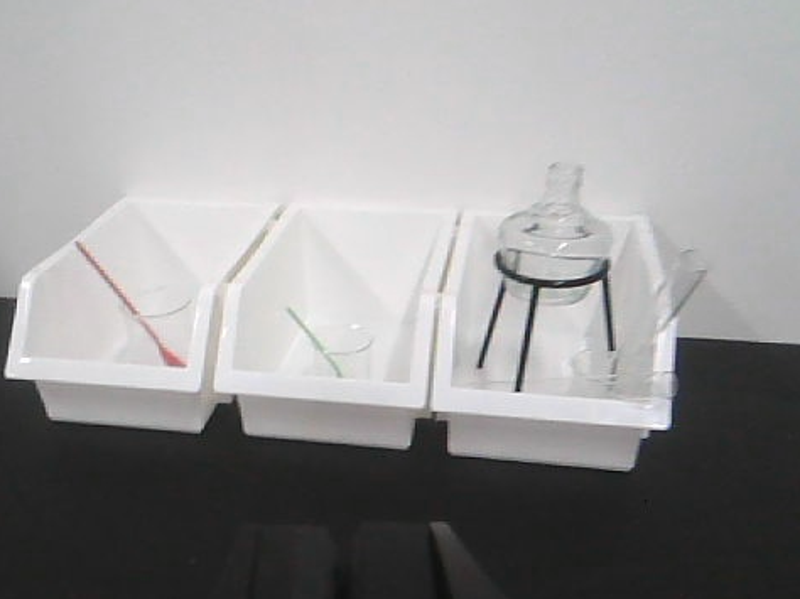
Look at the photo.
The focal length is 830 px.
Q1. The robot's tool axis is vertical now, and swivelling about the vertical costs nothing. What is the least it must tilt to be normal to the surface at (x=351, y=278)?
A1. Approximately 79 deg

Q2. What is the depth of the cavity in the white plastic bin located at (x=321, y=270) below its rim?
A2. Approximately 10 centimetres

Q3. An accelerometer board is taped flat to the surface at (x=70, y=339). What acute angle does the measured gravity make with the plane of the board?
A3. Approximately 10 deg

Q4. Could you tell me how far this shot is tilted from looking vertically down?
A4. Approximately 64 deg

